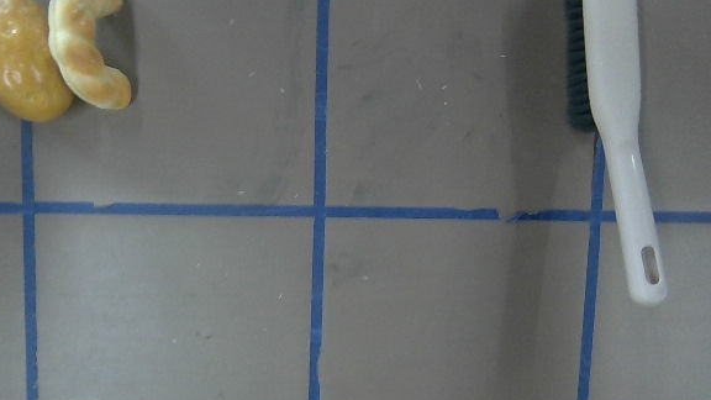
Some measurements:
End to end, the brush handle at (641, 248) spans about 0.12 m.
